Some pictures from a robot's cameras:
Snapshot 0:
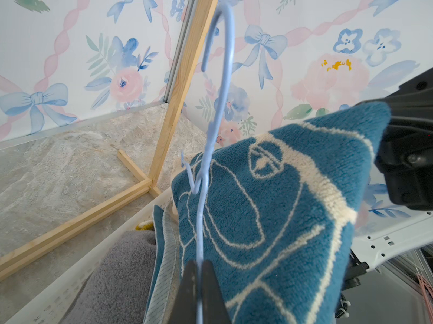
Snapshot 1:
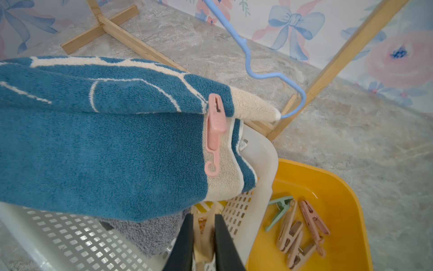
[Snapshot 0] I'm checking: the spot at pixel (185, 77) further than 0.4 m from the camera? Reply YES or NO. NO
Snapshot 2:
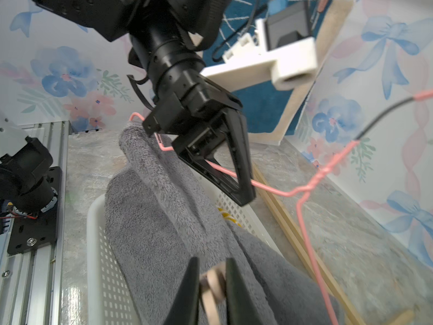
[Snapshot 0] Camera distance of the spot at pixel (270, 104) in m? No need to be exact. 0.70 m
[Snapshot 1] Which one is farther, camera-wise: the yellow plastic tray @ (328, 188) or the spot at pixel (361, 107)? the spot at pixel (361, 107)
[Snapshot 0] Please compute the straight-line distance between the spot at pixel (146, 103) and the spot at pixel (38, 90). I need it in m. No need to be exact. 0.40 m
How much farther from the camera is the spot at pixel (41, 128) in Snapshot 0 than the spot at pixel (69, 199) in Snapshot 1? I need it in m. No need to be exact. 0.31 m
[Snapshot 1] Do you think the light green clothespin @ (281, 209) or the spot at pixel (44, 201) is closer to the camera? the spot at pixel (44, 201)
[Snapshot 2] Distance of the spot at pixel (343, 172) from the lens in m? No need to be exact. 0.59 m
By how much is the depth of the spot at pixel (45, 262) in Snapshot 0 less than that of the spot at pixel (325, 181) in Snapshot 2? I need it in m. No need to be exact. 0.32 m
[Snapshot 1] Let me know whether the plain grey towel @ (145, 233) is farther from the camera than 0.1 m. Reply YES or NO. YES
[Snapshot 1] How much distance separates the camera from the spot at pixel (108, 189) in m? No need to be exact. 0.15 m
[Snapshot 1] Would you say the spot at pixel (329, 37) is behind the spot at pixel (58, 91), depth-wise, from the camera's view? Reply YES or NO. YES
